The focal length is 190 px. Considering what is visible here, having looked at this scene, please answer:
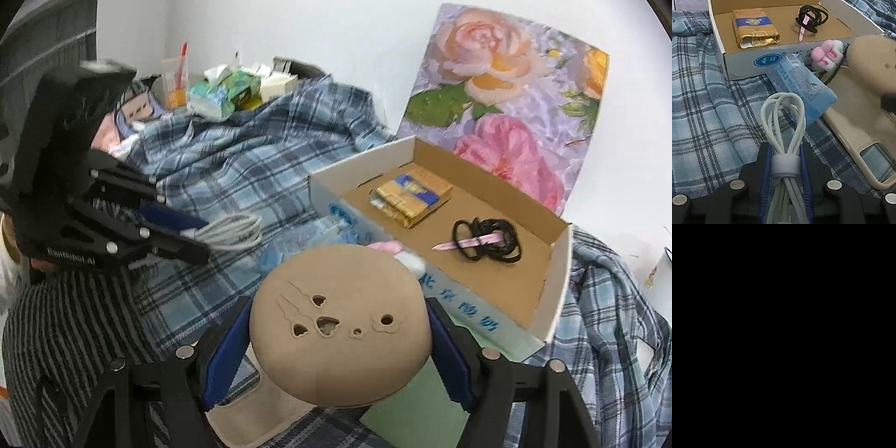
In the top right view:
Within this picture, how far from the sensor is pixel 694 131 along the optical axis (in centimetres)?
16.5

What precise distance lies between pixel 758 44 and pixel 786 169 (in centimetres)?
19.0

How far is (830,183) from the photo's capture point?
3.11 inches

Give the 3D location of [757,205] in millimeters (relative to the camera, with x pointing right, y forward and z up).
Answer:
(-11, 72, -39)

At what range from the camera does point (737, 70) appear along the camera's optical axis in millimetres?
196

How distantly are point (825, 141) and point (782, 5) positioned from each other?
0.287 meters

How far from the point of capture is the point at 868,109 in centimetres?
19.2

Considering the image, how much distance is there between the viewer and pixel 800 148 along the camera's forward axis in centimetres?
11.8

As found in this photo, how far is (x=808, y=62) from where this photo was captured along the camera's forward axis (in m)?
0.225

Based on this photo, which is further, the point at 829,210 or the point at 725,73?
the point at 725,73

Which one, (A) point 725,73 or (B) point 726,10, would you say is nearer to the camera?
(A) point 725,73

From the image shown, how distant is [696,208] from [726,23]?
0.284 meters

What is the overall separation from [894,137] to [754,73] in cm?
16.6

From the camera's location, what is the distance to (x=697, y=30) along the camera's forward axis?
0.844 feet

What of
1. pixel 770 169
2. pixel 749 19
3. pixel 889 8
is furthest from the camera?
pixel 889 8

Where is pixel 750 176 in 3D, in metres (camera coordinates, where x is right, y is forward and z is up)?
(-0.016, 0.088, -0.031)

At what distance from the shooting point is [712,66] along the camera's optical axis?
215 mm

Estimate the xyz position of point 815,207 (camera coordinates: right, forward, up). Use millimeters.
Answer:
(13, 70, -39)

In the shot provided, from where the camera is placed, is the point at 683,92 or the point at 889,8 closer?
the point at 683,92

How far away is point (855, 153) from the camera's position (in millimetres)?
155

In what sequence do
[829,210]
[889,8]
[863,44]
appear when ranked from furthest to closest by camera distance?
1. [889,8]
2. [863,44]
3. [829,210]

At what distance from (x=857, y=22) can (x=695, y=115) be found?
290mm

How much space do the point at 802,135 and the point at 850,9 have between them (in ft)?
0.922
